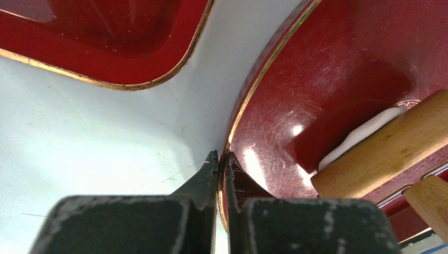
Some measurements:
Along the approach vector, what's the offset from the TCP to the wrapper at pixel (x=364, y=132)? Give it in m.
Roughly 0.016m
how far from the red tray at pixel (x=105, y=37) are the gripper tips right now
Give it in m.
Roughly 0.092m
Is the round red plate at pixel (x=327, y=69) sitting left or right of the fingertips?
Right
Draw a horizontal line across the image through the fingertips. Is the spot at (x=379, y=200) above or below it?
Below
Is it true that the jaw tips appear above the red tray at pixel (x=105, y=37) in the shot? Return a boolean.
False
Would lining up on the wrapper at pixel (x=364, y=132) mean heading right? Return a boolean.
True
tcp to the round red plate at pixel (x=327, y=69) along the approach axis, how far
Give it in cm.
Roughly 3.2cm
